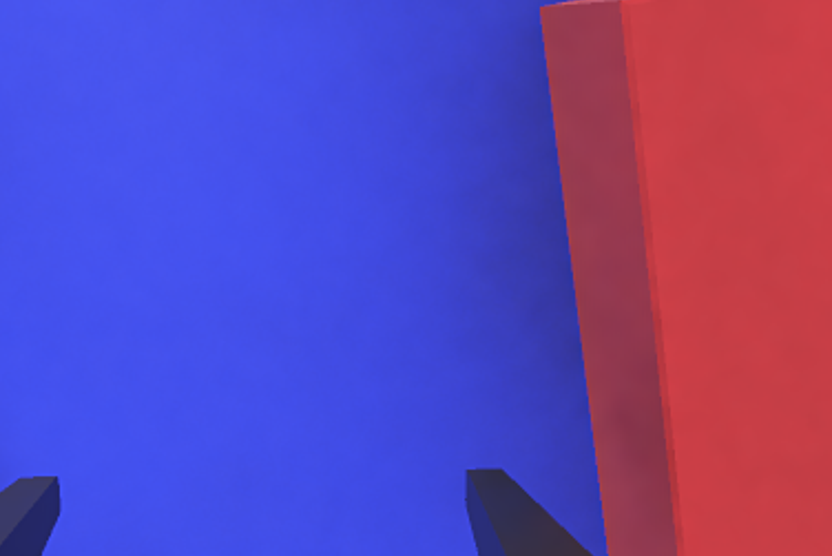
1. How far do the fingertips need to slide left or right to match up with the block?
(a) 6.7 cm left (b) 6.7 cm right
b
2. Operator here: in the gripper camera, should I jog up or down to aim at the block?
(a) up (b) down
a
